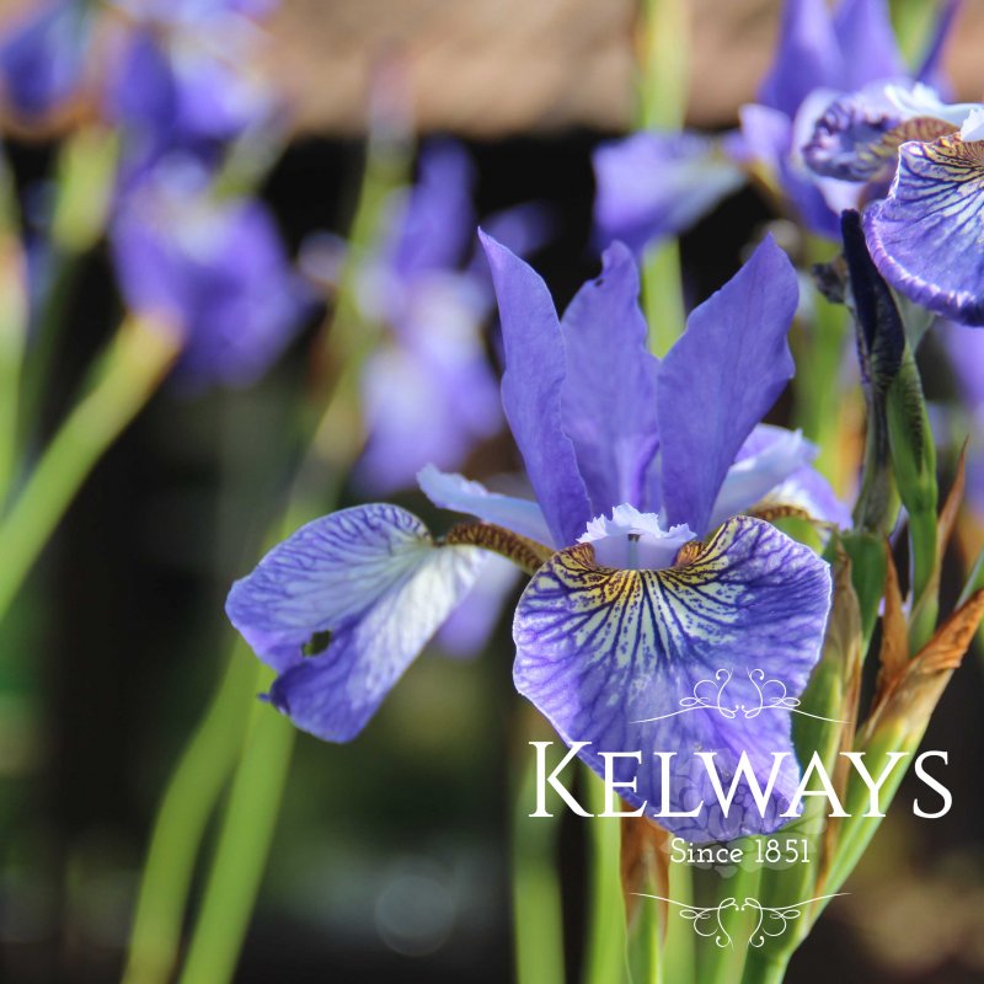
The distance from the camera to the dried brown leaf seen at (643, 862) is 261 mm.
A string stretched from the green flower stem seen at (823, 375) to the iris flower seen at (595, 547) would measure 99 mm.
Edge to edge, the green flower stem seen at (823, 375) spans 8 mm.
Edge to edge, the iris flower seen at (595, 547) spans 88 mm.
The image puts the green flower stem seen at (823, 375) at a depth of 350 mm.
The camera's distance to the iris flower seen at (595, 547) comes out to 267 mm.
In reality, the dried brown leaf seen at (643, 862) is 6 mm wide.
